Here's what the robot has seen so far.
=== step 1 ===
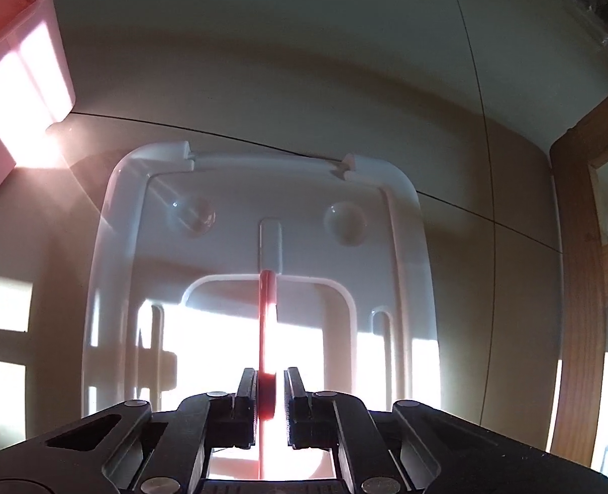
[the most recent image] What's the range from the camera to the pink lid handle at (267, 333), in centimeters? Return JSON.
{"estimate_cm": 13.3}
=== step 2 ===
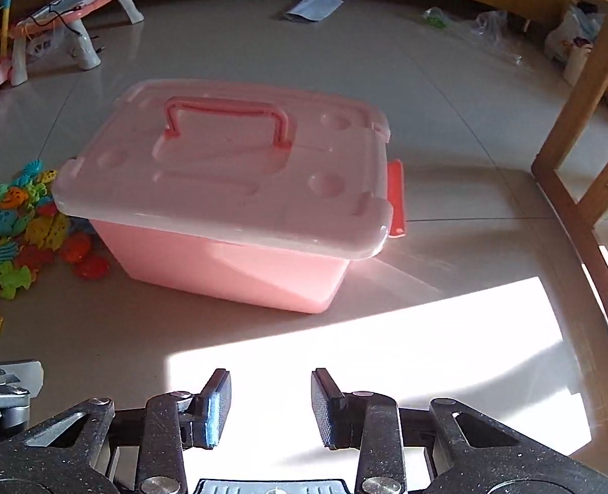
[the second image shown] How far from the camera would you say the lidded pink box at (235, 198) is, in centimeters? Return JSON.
{"estimate_cm": 26.6}
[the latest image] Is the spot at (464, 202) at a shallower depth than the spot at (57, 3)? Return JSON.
{"estimate": true}
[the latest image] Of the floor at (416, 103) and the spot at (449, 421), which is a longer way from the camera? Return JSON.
{"estimate": "floor at (416, 103)"}
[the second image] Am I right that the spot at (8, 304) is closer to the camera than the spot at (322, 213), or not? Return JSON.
{"estimate": false}
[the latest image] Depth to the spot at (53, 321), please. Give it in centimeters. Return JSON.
{"estimate_cm": 35.4}
